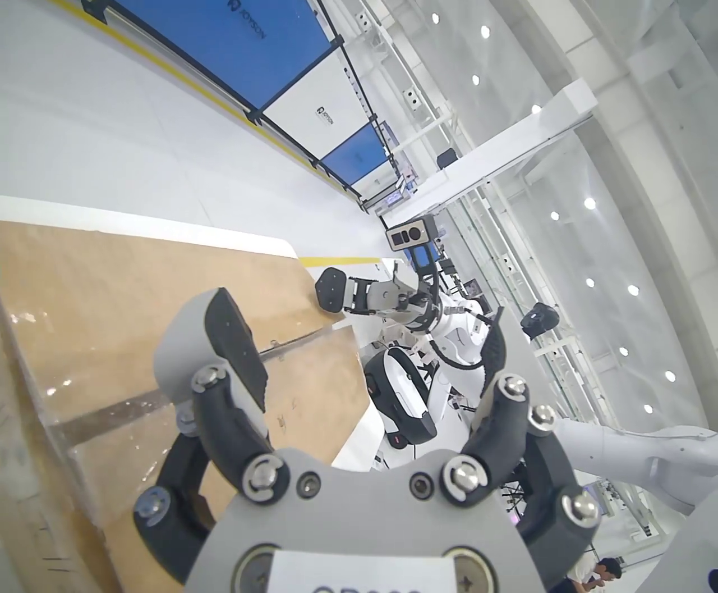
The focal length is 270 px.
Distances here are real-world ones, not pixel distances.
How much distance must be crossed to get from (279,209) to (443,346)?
224.9 centimetres

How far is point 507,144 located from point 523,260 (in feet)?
10.521

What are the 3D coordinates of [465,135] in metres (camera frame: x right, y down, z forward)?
(2.717, -4.447, 7.236)

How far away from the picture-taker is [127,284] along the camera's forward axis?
16.7cm

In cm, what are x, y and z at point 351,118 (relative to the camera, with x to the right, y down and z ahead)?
(-18.8, -229.5, 338.5)

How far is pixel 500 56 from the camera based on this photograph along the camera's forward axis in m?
6.160

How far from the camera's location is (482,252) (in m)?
8.046

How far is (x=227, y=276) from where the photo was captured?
0.824ft

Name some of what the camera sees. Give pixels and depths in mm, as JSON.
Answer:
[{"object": "box", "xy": [113, 292], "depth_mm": 157}]

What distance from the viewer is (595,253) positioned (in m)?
6.285

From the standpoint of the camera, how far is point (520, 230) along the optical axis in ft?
23.693

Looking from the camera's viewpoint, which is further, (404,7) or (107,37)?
(404,7)

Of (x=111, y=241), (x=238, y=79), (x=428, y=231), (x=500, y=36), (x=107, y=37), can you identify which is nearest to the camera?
(x=111, y=241)

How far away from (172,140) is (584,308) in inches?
356.45

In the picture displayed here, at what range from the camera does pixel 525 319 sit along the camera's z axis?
1933 millimetres

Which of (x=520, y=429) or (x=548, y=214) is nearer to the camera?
(x=520, y=429)

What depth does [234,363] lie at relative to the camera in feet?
0.286

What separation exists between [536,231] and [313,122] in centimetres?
660.5
